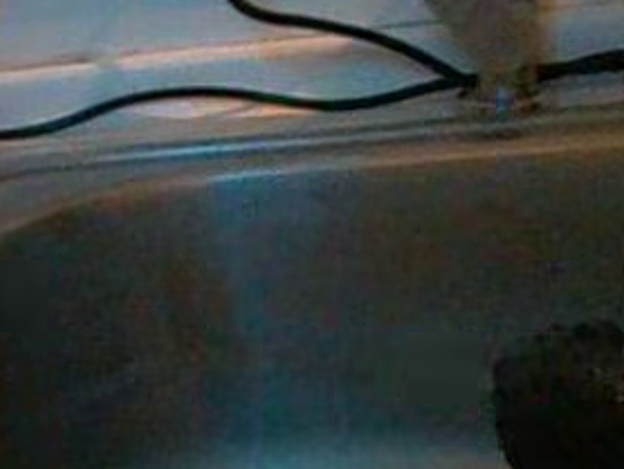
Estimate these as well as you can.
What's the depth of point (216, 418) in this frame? 445 mm or so.
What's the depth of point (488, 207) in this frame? 422 mm or so.
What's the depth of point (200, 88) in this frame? 498 mm or so.
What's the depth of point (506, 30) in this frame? 408 mm or so.
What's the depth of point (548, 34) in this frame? 493 mm or so.
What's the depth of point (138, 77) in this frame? 503 mm or so.
